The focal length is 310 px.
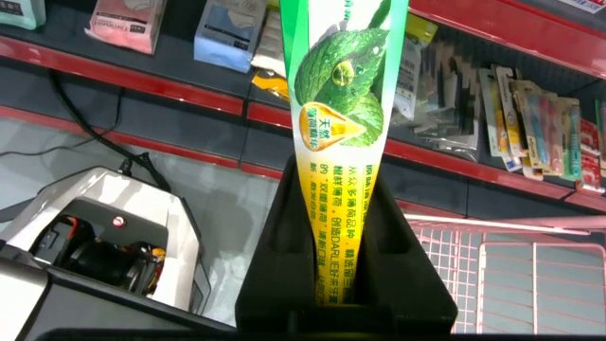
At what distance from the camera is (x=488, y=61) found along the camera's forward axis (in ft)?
2.559

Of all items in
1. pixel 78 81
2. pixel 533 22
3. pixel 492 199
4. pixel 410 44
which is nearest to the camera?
pixel 533 22

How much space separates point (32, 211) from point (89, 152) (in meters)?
0.295

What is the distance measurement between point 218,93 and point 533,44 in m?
0.555

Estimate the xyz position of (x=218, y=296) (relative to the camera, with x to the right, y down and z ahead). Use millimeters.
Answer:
(-287, 444, 1113)

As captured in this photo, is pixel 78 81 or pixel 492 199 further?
pixel 492 199

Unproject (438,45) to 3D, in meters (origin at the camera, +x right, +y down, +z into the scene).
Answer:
(0.336, -0.303, 0.735)

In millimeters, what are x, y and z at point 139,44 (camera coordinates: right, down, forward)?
(-324, -263, 631)

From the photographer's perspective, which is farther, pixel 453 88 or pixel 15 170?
pixel 15 170

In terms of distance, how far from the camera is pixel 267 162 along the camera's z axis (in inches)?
42.51

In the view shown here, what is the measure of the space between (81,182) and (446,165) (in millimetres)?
1008

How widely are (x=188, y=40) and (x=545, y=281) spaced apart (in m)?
1.691

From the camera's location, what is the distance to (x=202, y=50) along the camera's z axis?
25.65 inches

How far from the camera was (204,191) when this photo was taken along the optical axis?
3.732 ft

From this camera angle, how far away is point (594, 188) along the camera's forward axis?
796mm

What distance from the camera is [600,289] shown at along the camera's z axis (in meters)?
1.396

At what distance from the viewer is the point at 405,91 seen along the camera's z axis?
0.641 m

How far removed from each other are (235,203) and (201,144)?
0.250 meters

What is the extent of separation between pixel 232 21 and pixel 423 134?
497 mm

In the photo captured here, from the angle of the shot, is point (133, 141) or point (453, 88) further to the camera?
point (133, 141)

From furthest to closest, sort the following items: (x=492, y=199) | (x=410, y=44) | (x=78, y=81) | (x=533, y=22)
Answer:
(x=492, y=199) → (x=78, y=81) → (x=410, y=44) → (x=533, y=22)

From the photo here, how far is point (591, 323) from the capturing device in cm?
137.6

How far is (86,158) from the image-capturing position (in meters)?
1.063
